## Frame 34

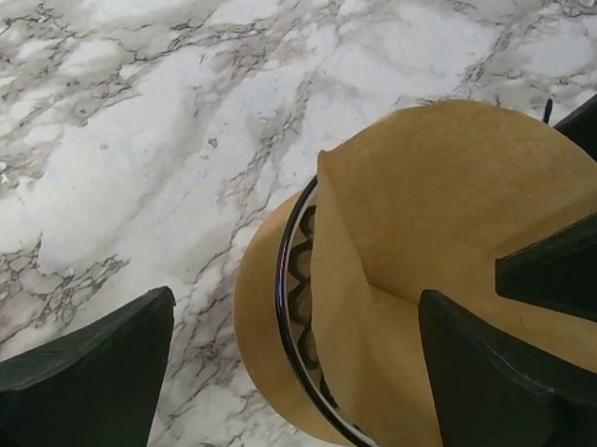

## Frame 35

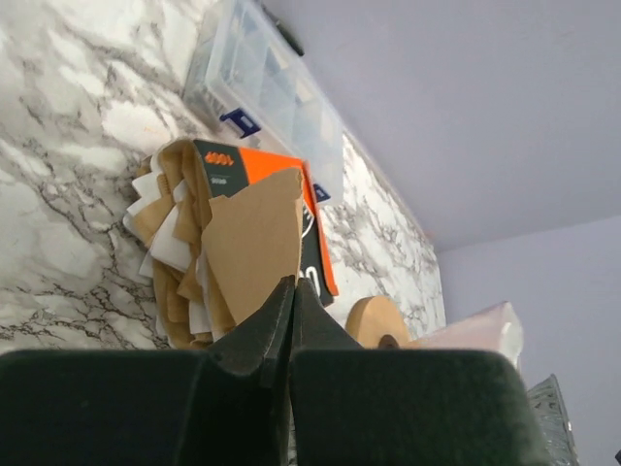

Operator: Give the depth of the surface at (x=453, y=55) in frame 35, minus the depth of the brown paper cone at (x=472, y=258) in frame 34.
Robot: 0.365 m
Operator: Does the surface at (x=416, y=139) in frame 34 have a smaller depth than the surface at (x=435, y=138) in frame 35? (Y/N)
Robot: Y
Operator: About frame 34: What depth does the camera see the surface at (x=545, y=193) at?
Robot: 0.158 m
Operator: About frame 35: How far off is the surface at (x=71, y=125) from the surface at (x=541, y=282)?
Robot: 0.960 m
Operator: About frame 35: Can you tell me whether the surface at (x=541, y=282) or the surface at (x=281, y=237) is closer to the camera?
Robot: the surface at (x=281, y=237)
